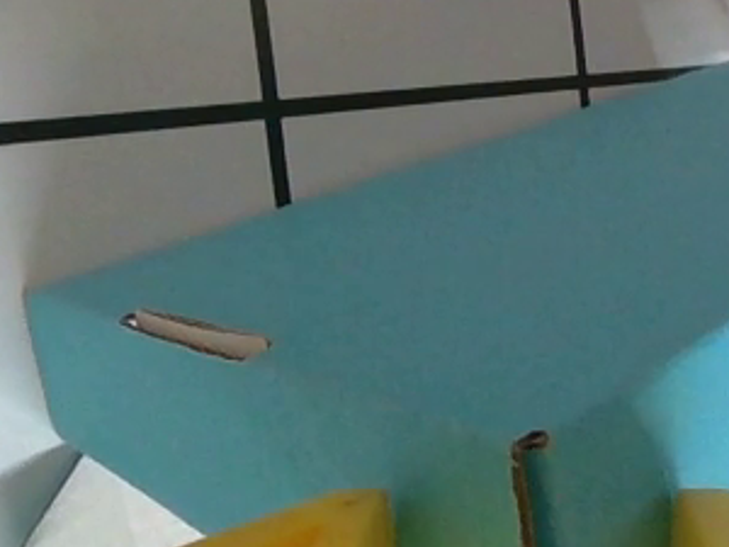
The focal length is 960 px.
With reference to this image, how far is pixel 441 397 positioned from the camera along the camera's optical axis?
0.095 meters

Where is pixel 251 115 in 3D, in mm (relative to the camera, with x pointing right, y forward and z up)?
(-23, 207, 34)

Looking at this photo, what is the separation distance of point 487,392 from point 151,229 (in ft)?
0.387

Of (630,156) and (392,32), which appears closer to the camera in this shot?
(630,156)

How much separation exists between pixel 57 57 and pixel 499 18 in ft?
0.371

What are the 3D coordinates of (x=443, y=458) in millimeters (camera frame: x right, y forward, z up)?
(7, 90, -17)

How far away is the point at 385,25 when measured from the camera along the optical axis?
225 mm

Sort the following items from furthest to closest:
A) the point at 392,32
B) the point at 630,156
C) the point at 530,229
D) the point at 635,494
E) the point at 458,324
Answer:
the point at 392,32 → the point at 630,156 → the point at 530,229 → the point at 458,324 → the point at 635,494

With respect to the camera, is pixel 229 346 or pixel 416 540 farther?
pixel 229 346

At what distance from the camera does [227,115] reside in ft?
0.668

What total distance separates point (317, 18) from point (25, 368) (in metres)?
0.093

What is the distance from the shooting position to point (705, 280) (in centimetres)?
10.7

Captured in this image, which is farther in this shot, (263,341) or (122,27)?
(122,27)

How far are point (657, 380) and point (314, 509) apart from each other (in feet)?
0.108

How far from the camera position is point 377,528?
3.54 inches

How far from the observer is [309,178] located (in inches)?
8.49

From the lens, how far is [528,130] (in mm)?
245

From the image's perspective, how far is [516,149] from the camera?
0.717ft

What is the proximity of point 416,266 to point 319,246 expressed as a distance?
0.031m

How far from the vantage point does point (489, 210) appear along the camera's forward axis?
0.167m

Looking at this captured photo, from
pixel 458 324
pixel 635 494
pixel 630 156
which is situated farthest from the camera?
pixel 630 156

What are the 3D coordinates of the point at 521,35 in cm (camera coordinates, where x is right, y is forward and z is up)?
(4.2, 25.0, 6.3)

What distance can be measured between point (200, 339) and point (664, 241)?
6.4 centimetres
